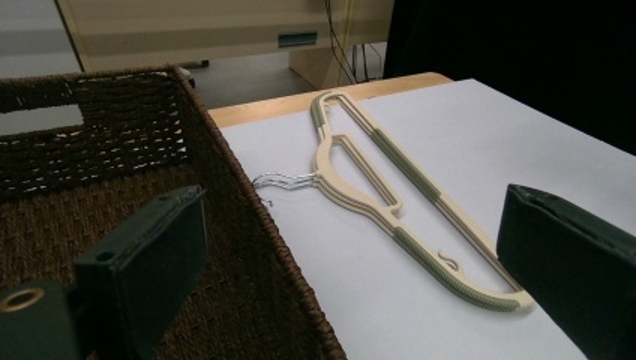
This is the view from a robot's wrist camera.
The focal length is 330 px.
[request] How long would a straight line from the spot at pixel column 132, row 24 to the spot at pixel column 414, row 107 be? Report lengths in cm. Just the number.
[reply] 116.9
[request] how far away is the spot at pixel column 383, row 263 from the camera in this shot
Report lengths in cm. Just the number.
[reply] 30.8
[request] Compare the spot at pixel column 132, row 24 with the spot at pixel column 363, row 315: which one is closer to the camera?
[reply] spot at pixel column 363, row 315
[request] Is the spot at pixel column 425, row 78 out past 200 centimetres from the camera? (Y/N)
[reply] N
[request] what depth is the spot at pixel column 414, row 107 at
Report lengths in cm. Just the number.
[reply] 57.5
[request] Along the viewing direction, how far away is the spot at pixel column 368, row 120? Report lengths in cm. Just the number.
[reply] 49.7
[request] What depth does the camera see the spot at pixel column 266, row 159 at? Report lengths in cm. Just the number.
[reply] 41.6
